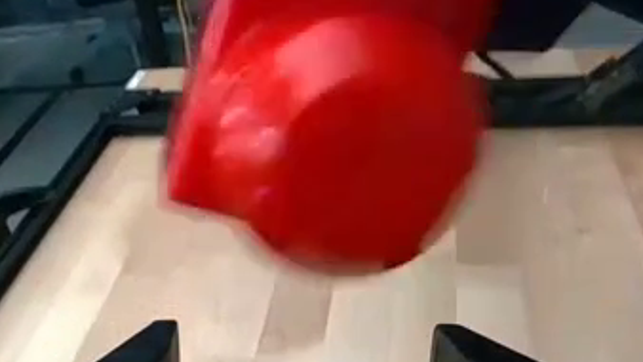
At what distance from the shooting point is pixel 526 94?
2.248ft

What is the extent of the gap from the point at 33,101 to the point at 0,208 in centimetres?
280.5

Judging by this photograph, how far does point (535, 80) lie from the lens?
70.1cm

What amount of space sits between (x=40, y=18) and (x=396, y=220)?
4.112 m

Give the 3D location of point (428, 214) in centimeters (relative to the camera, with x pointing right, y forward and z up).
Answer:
(1.1, 6.6, -0.4)

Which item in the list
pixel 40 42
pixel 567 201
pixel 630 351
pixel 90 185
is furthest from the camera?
pixel 40 42

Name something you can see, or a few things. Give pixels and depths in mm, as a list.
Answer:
- red block (333, 86): 61 mm

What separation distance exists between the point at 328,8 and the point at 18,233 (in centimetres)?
58.4

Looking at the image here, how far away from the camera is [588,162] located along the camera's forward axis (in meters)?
0.605

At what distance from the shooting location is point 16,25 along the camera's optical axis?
3.689 metres

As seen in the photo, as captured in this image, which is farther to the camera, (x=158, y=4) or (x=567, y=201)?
(x=158, y=4)

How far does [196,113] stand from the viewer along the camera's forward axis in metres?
0.072

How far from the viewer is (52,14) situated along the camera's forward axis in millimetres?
3643

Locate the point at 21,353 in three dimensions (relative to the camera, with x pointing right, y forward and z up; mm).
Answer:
(-239, 454, -137)

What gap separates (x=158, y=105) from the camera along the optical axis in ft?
2.529

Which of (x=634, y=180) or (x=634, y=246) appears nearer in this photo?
(x=634, y=246)

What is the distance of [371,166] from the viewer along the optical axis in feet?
0.207
